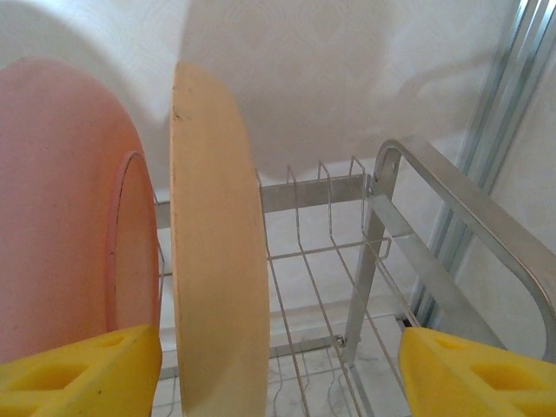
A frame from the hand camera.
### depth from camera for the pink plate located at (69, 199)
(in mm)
~101 mm

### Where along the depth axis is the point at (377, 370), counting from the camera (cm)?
~51.5 cm

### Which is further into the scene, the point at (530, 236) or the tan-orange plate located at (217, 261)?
the point at (530, 236)

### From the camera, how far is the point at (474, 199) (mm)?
~201 mm

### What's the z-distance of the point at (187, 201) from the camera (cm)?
~8.9 cm

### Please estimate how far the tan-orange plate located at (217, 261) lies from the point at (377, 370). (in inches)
~20.1 in

